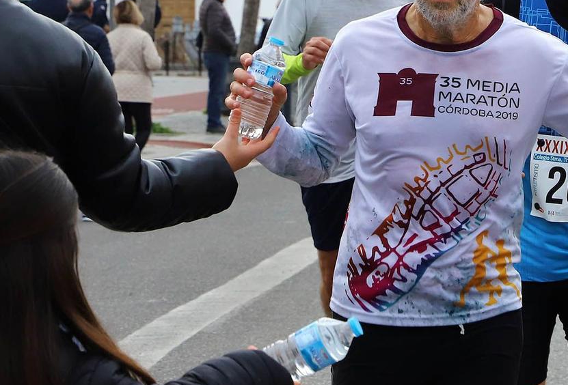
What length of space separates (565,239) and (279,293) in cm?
543

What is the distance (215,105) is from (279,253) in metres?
11.2

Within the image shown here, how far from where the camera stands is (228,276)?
1123 cm

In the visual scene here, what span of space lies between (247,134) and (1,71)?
690mm

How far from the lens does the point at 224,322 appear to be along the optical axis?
30.9 feet

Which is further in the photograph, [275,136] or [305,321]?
[305,321]

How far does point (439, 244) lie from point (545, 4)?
141 cm

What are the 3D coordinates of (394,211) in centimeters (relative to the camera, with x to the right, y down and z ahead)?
(25, 4, 409)

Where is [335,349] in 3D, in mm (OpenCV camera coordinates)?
(84, 259, 2958)

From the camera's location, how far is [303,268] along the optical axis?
11508mm

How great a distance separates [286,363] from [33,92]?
0.82 metres

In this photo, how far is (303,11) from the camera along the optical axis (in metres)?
7.19

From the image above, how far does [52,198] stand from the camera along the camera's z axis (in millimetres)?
2701

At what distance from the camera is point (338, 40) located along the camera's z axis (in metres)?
4.29

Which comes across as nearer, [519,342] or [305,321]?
[519,342]

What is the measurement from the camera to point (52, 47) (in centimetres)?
343

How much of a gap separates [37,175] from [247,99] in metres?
1.22

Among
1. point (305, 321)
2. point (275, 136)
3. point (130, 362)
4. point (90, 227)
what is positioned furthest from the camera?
point (90, 227)

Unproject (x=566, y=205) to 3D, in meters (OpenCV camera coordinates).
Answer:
(0.81, 0.04, 5.13)

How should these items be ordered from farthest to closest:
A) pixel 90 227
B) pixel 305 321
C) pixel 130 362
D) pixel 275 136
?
pixel 90 227 > pixel 305 321 > pixel 275 136 > pixel 130 362

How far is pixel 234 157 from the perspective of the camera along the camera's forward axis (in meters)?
3.80

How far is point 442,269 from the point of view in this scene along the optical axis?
405 centimetres

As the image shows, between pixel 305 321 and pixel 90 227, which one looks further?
pixel 90 227
